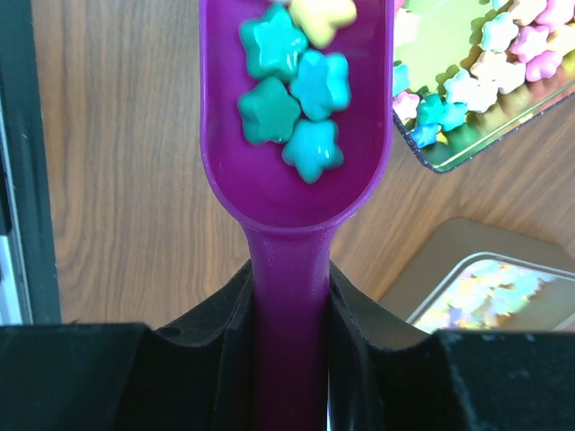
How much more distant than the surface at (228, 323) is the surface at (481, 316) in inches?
15 inches.
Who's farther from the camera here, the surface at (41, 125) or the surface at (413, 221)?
The surface at (413, 221).
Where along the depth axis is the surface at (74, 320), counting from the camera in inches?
16 inches.
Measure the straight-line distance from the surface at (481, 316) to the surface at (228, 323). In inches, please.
18 inches.
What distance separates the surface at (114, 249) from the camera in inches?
13 inches.
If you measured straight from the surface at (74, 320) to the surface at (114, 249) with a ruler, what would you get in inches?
5 inches.
